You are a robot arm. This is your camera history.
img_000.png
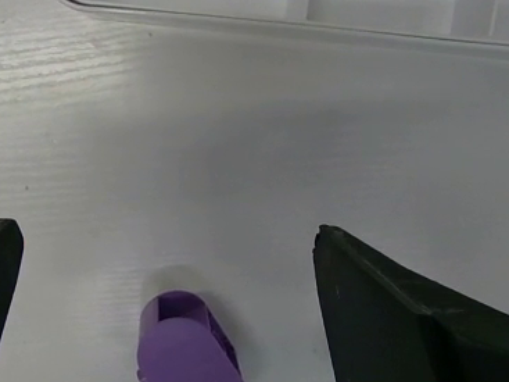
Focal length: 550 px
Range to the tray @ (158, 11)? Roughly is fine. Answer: ~24 centimeters.
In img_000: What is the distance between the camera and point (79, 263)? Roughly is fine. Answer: ~26 centimeters.
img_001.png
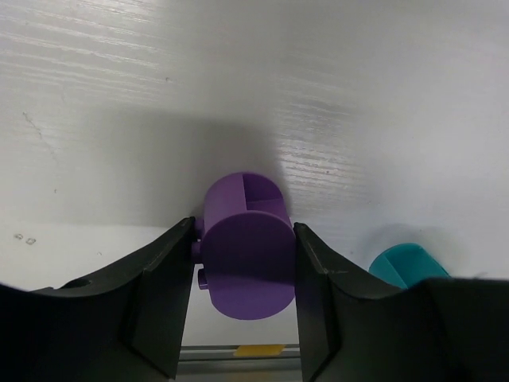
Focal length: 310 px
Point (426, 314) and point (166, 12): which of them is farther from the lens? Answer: Point (166, 12).
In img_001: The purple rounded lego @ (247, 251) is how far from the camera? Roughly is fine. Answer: ~12 centimeters.
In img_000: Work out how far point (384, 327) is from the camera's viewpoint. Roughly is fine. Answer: ~10 centimeters.
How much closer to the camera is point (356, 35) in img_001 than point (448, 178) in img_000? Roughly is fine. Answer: 17 centimeters.
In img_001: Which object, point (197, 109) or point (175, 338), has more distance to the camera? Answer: Point (197, 109).
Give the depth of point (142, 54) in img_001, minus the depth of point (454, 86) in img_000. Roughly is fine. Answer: -17 centimeters.
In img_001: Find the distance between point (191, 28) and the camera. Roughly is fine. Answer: ~11 centimeters.
